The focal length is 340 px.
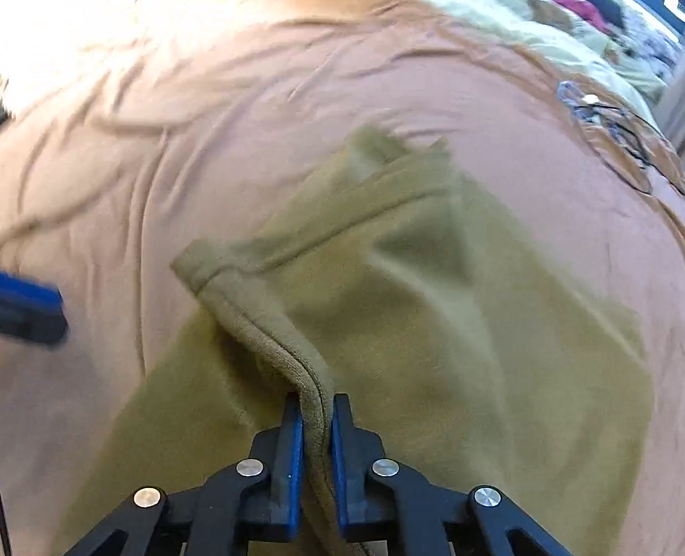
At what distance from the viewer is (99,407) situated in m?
0.13

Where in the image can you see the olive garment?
[457,332]

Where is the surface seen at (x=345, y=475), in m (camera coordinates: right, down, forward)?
(0.001, 0.046, 0.070)

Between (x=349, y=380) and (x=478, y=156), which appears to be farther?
(x=478, y=156)

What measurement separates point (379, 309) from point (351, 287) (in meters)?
0.01

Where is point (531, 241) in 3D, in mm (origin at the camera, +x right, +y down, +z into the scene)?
(140, -30, 226)

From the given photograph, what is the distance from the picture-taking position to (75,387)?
13.4 centimetres

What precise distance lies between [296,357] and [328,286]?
41 millimetres

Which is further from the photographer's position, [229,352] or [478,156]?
[478,156]

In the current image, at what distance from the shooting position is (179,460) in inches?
4.44

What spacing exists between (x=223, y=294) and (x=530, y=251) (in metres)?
0.20

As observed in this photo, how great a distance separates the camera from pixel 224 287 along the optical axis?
0.12 metres

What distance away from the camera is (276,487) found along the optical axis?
6.6 cm

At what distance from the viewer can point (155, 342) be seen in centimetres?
15.5

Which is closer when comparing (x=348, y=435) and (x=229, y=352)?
(x=348, y=435)

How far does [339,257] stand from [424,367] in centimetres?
5.7

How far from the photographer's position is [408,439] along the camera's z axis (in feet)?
0.38

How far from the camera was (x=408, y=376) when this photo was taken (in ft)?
0.41
